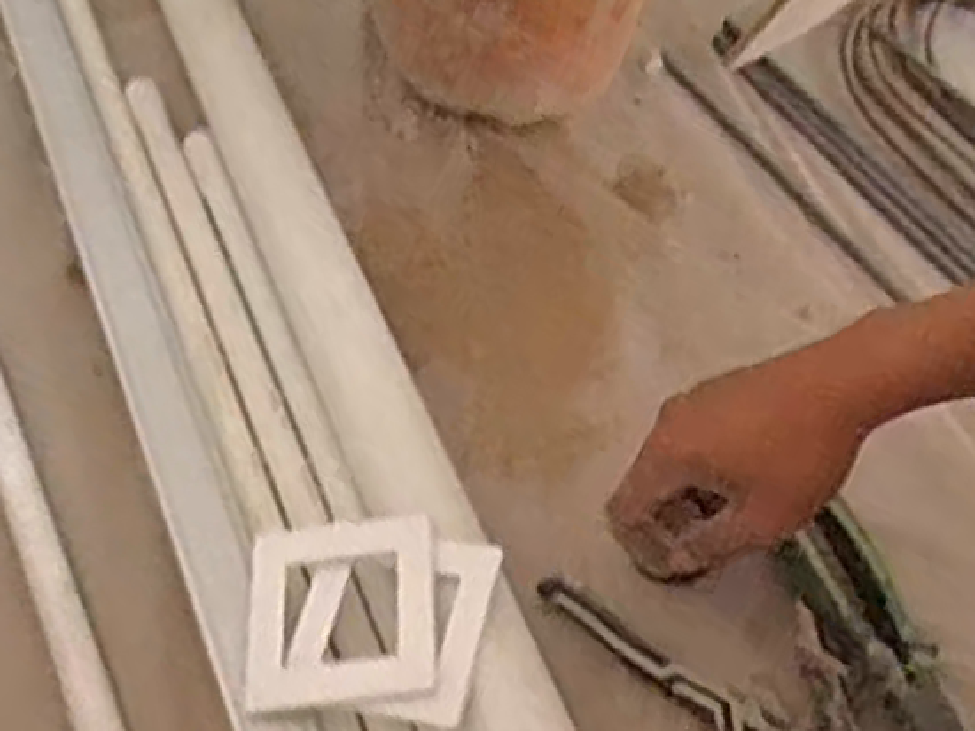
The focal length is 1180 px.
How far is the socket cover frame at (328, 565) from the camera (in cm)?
54.7
